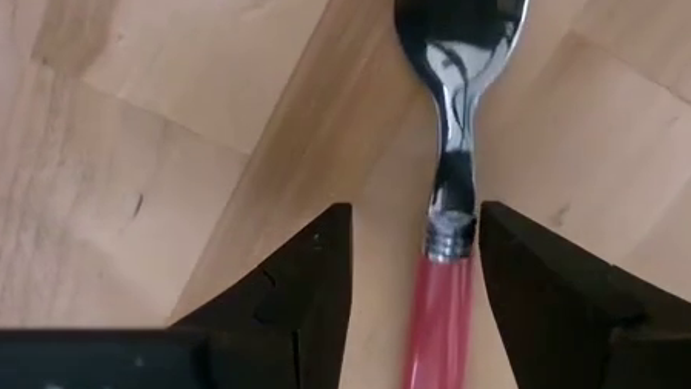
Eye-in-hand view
### Where, left or right, would the fork at column 462, row 33 be in a top-bottom flipped copy of the picture?
A. right
B. left
A. right

### Scanning the photo from top to bottom, do you reach the pink handle at column 437, row 325 after the fork at column 462, row 33?
A. no
B. yes
B. yes

